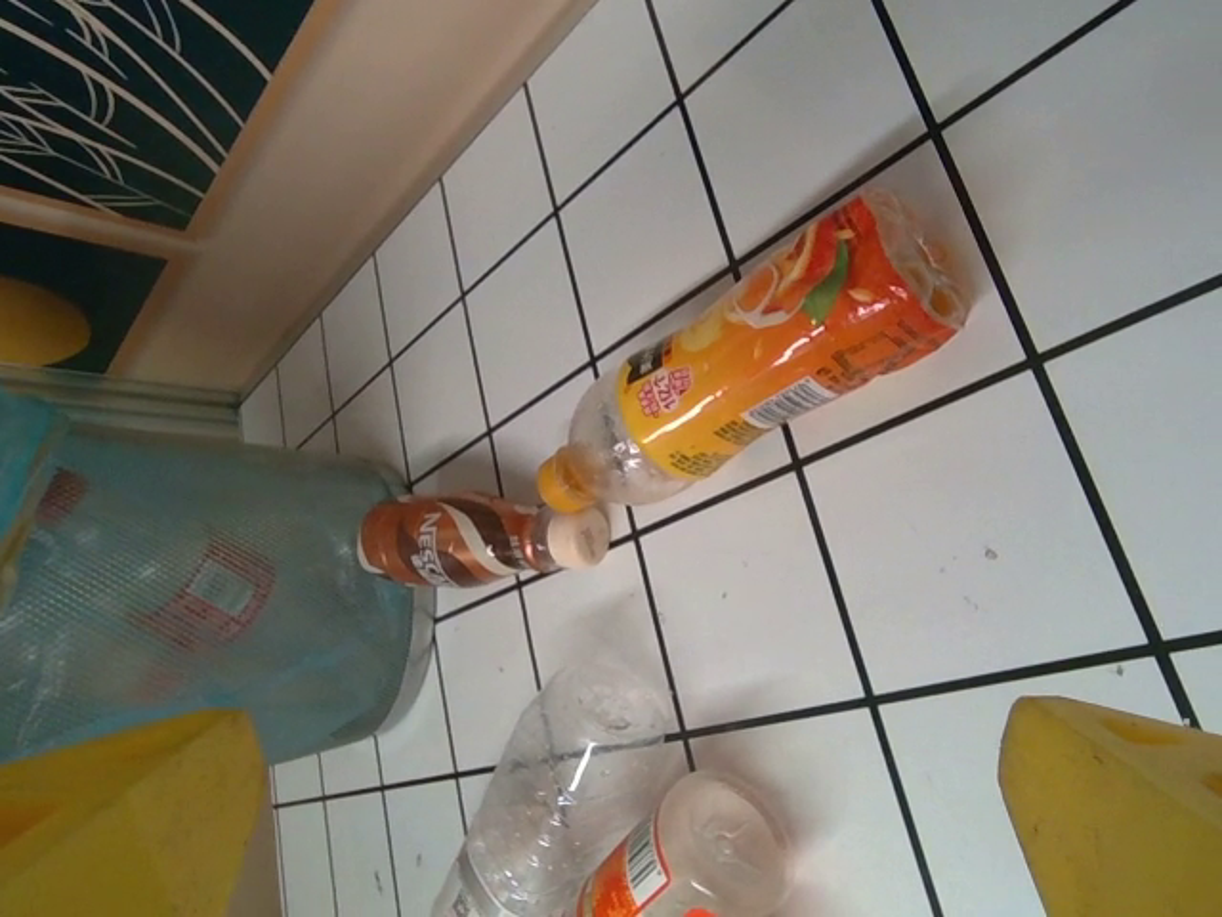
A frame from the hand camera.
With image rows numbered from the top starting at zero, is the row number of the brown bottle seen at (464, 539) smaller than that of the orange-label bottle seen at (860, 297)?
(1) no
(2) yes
(1) no

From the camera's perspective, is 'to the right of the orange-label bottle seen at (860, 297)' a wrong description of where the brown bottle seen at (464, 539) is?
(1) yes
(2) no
(1) yes

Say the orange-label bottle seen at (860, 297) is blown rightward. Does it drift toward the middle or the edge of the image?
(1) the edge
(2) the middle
(1) the edge

